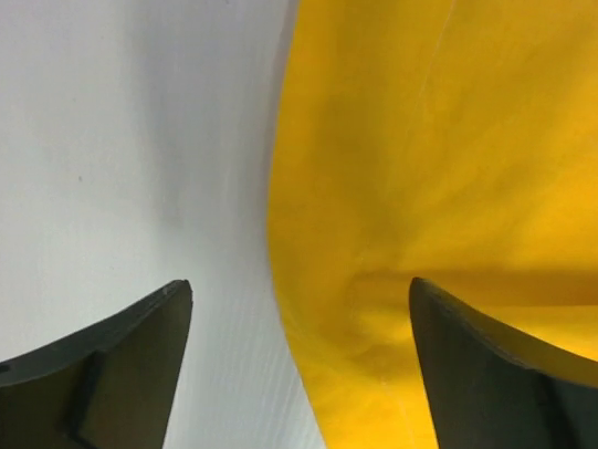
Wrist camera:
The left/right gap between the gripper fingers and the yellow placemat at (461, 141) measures 0.053 m to the right.
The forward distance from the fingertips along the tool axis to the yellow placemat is 0.034 m.
